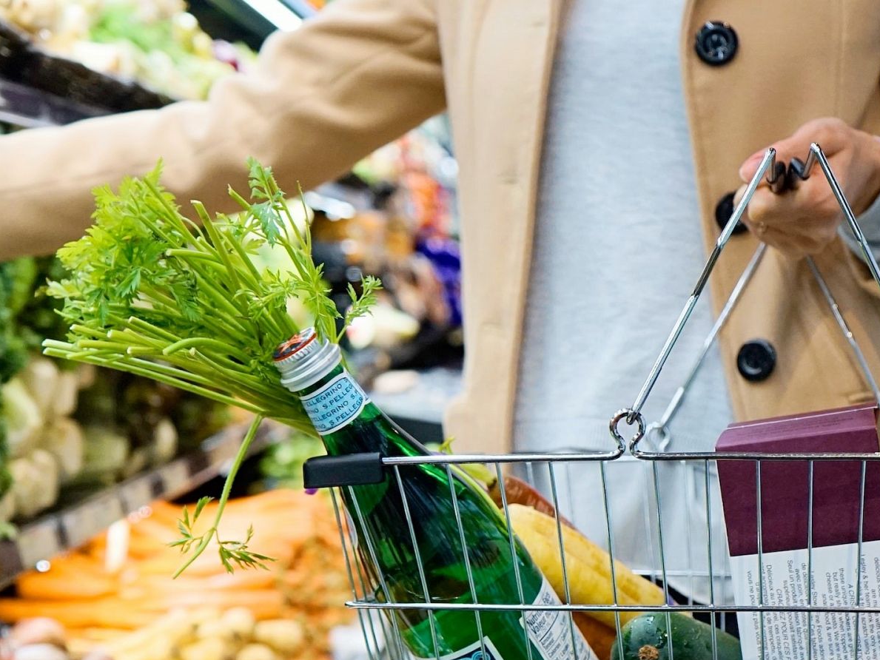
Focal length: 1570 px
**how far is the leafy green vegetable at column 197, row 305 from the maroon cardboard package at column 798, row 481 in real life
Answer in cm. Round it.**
31

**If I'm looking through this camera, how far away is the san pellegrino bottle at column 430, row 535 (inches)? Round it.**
34

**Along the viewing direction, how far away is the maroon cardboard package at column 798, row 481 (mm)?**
776

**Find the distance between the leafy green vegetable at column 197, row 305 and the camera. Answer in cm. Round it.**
76

